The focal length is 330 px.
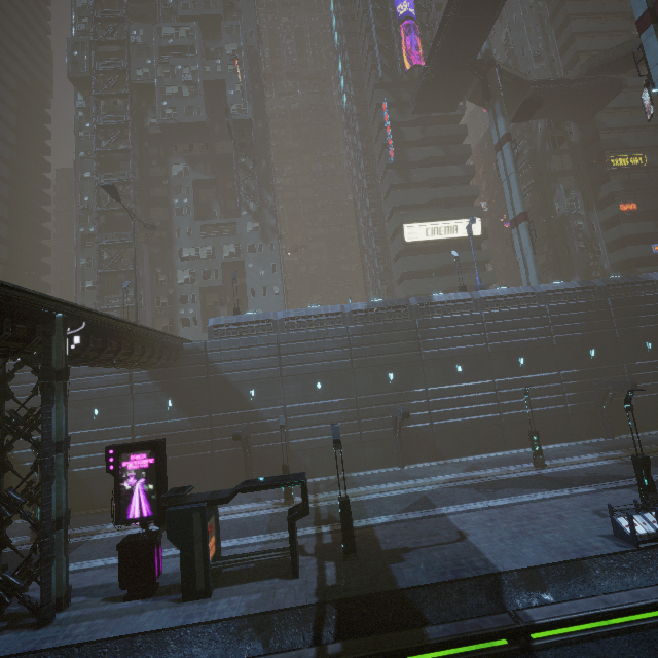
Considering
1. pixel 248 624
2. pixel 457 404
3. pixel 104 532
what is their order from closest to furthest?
pixel 248 624 < pixel 104 532 < pixel 457 404

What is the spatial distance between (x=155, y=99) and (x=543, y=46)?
54887 mm

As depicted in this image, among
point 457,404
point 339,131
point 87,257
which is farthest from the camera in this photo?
point 339,131

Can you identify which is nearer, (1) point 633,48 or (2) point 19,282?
(1) point 633,48

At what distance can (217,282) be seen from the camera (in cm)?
4253

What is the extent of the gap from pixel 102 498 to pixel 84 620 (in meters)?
15.5

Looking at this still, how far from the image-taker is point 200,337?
41375mm

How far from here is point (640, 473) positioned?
15555mm

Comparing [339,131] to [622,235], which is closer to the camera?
[622,235]

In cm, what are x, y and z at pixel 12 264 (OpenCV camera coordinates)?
(-4576, -930, 4762)

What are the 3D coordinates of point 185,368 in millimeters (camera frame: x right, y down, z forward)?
(-11723, 3235, 26891)

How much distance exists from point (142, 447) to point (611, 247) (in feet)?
188

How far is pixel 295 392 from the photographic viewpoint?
1077 inches

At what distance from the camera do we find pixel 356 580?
12828mm

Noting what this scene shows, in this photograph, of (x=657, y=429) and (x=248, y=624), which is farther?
(x=657, y=429)

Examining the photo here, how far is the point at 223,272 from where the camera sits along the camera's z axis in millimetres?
44375

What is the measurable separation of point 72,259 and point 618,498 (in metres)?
94.6

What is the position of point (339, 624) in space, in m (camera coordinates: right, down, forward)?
(0.38, 10.28, 11.45)

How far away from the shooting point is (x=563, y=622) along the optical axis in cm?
1032

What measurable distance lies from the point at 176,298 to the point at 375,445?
30.7 m

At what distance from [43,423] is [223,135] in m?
44.7

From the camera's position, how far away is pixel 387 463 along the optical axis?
26.9 meters

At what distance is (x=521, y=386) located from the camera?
93.0 feet
